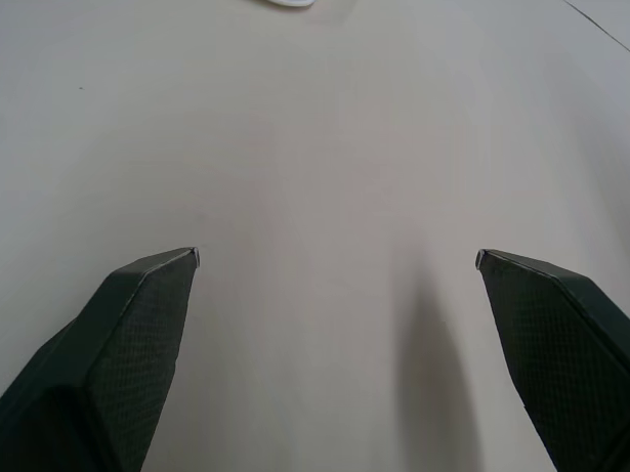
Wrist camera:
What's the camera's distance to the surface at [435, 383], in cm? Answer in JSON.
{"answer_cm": 10.6}
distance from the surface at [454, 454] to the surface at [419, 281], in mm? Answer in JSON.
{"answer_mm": 47}
